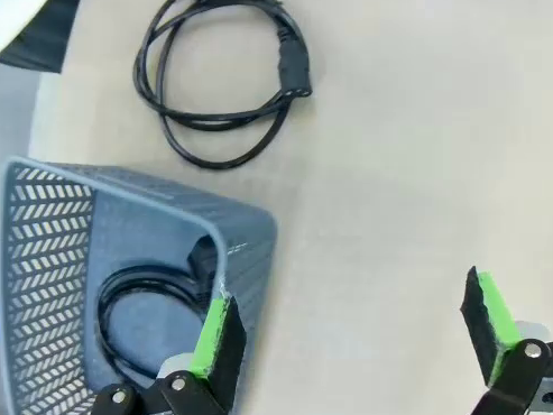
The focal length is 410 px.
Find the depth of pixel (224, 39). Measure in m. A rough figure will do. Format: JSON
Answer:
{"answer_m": 0.35}
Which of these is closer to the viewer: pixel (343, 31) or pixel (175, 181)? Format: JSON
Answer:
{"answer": "pixel (343, 31)"}
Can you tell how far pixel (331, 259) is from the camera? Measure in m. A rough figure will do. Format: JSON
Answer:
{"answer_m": 0.34}
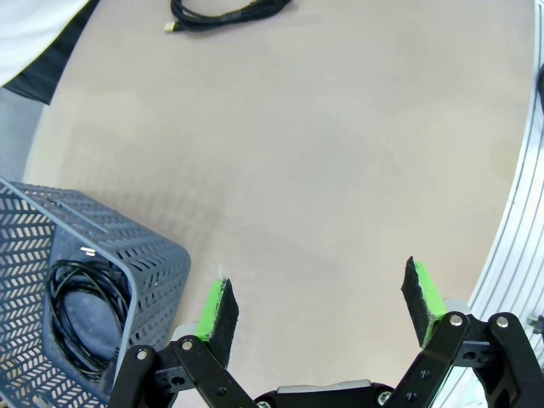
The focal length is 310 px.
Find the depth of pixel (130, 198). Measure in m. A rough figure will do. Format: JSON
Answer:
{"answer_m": 0.33}
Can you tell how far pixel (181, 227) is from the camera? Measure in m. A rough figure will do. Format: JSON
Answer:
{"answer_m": 0.32}
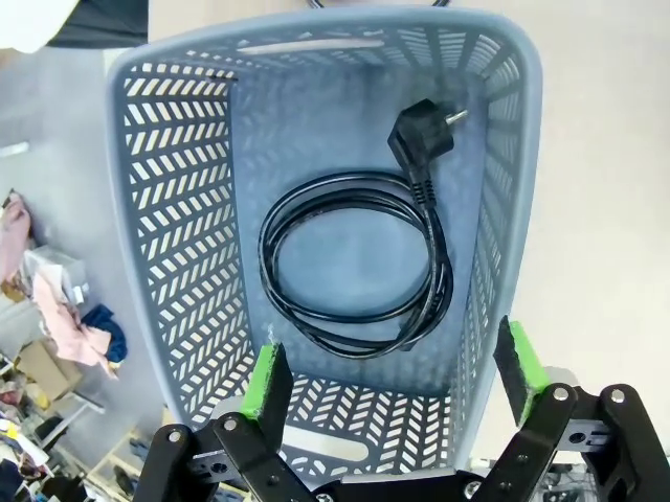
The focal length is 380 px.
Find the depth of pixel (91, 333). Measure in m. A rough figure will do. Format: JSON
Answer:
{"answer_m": 1.81}
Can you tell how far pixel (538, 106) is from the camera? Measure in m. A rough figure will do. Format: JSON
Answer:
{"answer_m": 0.12}
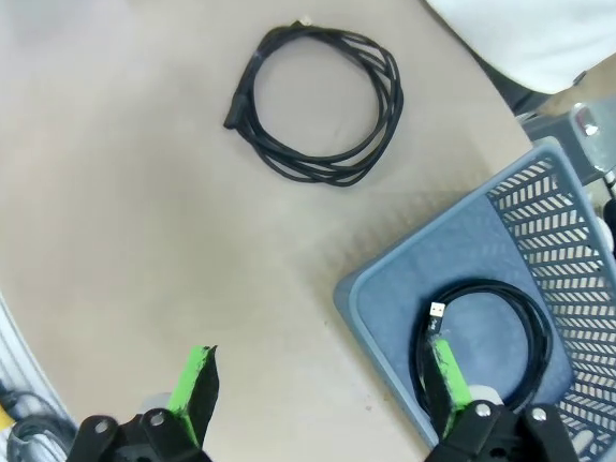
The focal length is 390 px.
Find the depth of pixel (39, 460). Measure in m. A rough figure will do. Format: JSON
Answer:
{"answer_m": 0.41}
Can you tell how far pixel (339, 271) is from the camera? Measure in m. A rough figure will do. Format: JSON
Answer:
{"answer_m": 0.37}
